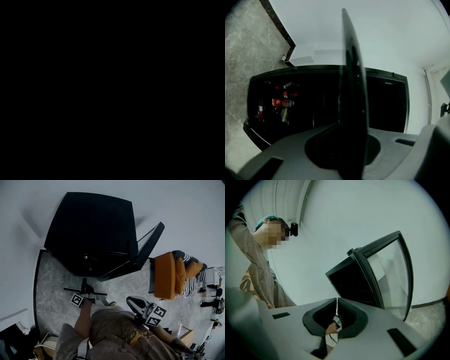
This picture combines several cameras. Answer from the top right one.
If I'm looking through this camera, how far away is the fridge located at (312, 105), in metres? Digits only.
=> 0.456
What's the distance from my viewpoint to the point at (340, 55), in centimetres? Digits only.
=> 66.8
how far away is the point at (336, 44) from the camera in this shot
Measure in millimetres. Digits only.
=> 660
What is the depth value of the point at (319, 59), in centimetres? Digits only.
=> 67.2
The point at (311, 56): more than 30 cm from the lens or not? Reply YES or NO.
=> YES.
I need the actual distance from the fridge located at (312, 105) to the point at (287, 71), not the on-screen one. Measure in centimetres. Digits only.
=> 31.5
